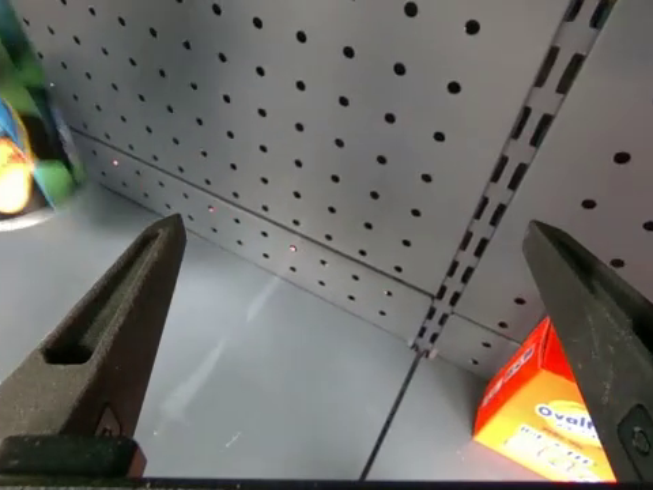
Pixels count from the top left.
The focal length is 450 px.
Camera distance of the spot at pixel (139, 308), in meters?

0.094

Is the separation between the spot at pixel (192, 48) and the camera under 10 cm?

No.

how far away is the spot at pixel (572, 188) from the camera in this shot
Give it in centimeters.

21.6

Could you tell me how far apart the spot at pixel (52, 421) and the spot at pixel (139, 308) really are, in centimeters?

3.1

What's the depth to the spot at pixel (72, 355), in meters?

0.082

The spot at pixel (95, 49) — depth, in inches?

12.5

